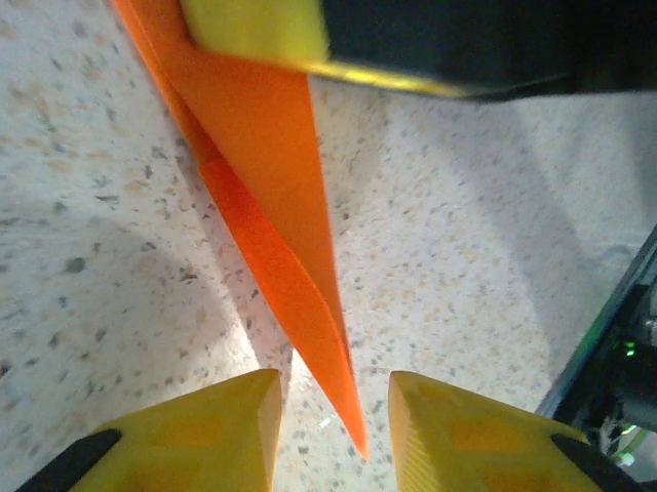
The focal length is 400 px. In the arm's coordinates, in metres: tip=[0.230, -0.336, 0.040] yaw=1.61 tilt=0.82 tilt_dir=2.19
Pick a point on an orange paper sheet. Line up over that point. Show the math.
Orange paper sheet: pixel (242, 113)
Spot straight below the gripper: (266, 359)
Error right in the picture ≈ -0.009 m
Error up in the picture ≈ 0.067 m
Picture right, in the arm's axes = (cos(yaw), sin(yaw)) = (cos(1.61), sin(1.61)) = (-0.039, 0.999)
Picture up, in the arm's axes = (-sin(yaw), cos(yaw)) = (-0.999, -0.039)
Move = error right × picture right + error up × picture up = -0.009 × (-0.039, 0.999) + 0.067 × (-0.999, -0.039) = (-0.067, -0.012) m
Goal = tip + move = (0.230, -0.336) + (-0.067, -0.012) = (0.163, -0.348) m
Length of the move = √((-0.067)² + (-0.012)²) = 0.068 m
Lined up before the move (within 0.02 m)? 0.068 ≥ 0.02, so no
